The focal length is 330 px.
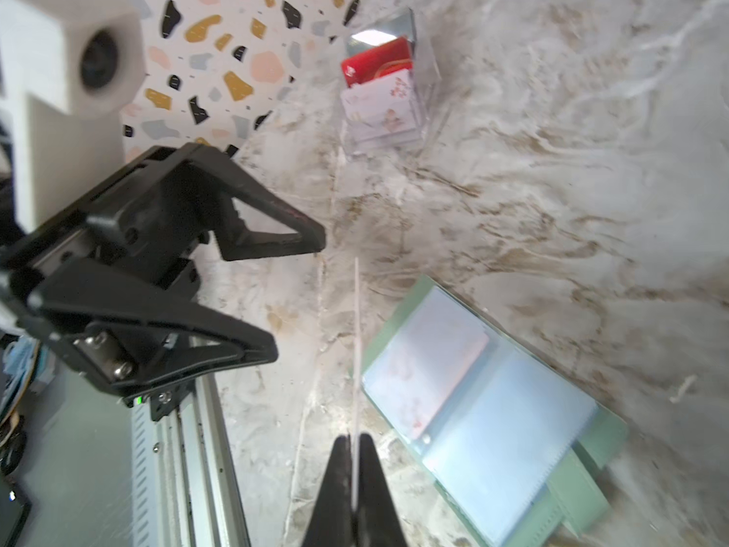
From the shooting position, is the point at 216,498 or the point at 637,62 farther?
the point at 216,498

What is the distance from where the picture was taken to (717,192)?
0.209 meters

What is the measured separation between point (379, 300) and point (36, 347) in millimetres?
755

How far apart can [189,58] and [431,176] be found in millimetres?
486

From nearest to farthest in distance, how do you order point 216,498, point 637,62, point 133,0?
1. point 637,62
2. point 216,498
3. point 133,0

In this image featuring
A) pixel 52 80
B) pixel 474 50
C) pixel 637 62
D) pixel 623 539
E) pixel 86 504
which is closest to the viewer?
pixel 52 80

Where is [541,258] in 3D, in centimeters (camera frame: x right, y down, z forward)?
(13.0, -1.1, 24.7)

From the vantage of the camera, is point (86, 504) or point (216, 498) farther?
point (86, 504)

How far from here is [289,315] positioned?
356 millimetres

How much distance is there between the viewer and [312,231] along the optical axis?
0.173 metres

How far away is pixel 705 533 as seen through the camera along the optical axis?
16.2 centimetres

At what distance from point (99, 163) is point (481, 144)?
29.6cm

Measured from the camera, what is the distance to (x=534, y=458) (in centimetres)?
19.3

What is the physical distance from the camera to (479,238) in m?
0.278

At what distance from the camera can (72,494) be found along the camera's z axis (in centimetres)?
43.0

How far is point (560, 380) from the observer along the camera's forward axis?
200 mm

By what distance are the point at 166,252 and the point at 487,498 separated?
0.732 ft

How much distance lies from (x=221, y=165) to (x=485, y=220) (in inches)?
8.24

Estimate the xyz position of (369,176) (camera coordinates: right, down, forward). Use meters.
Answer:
(0.006, -0.105, 0.377)

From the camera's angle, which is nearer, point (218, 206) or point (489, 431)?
point (218, 206)

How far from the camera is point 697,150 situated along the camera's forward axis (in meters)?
0.223

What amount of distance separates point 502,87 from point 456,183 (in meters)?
0.109

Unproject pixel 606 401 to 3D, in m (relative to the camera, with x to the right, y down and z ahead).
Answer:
(0.140, 0.069, 0.198)
